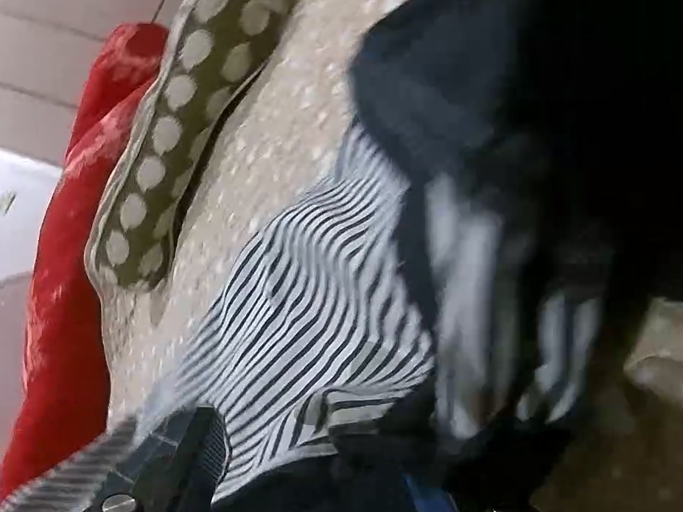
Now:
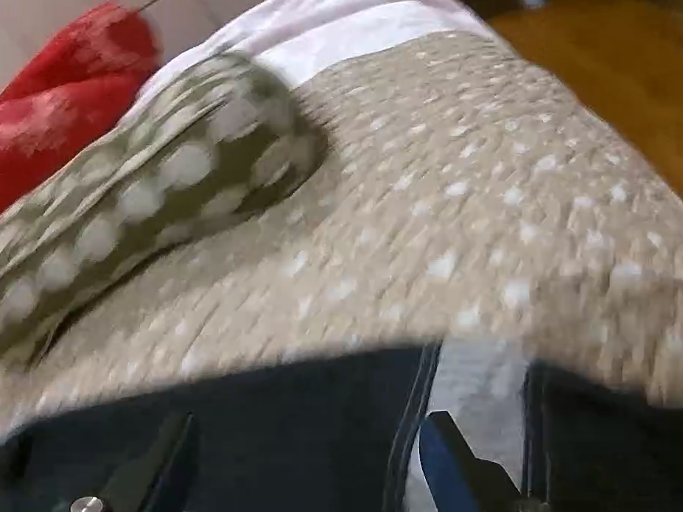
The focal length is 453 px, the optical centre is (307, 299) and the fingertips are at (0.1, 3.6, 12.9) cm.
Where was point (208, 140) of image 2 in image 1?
[200, 24]
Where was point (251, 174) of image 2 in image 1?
[243, 28]
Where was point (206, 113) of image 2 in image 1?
[191, 11]
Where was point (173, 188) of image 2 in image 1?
[195, 65]
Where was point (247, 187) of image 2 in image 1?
[246, 39]
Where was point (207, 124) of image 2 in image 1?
[195, 17]
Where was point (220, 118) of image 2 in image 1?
[201, 7]
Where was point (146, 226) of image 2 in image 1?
[194, 103]
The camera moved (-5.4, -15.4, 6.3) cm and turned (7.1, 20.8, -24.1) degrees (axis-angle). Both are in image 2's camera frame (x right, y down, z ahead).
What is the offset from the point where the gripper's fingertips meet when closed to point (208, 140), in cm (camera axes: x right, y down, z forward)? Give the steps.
Same point in image 1: (200, 24)
Lens distortion: too large to triangulate
Estimated depth ≈ 29.6 cm
Right of the camera ≈ -6.9 cm
Down from the camera ≈ -11.1 cm
Offset = (right, down, depth) - fingertips = (-6.9, -11.1, 29.6) - (0.1, 3.6, 12.9) = (-7.0, -14.7, 16.7) cm
Would the fingertips close on that exact spot? no
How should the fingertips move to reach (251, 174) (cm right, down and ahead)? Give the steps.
Same point in image 1: (243, 28)
Lens distortion: too large to triangulate
Estimated depth ≈ 31.9 cm
Right of the camera ≈ -4.1 cm
Down from the camera ≈ -9.1 cm
Offset = (right, down, depth) - fingertips = (-4.1, -9.1, 31.9) - (0.1, 3.6, 12.9) = (-4.2, -12.7, 19.0) cm
Would the fingertips close on that exact spot? no
